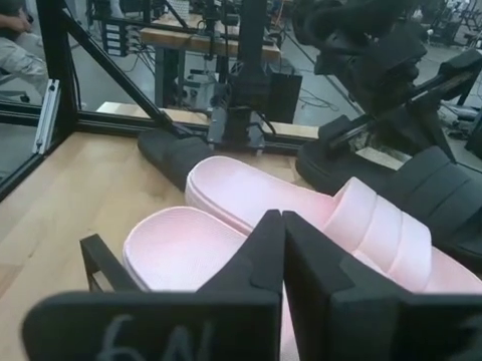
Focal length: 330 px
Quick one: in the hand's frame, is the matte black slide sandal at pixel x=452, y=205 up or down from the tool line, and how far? Down: 60 millimeters
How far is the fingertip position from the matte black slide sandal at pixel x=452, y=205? About 225 millimeters
